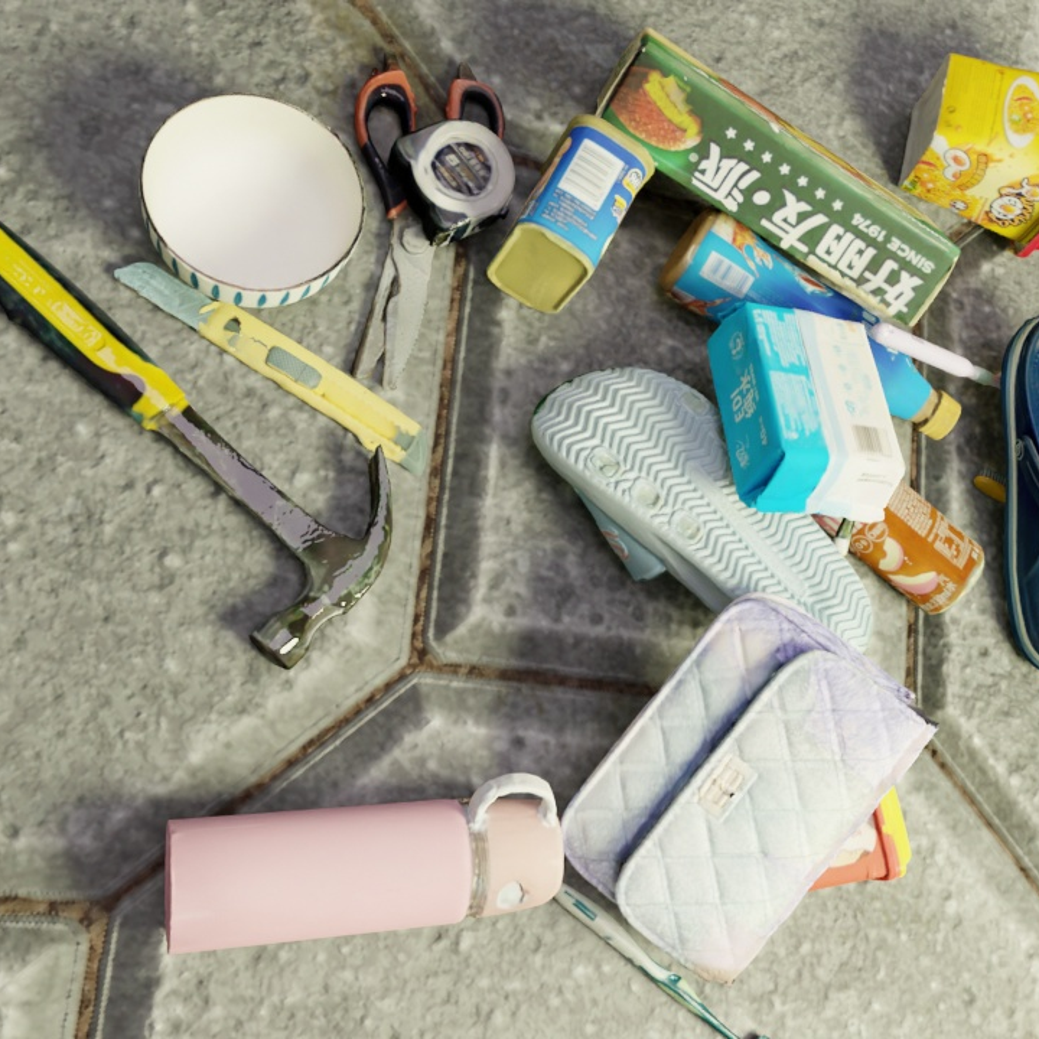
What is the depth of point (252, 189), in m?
0.707
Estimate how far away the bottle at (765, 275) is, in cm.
87.6
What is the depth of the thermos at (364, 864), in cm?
68.6
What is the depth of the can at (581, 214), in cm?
80.0
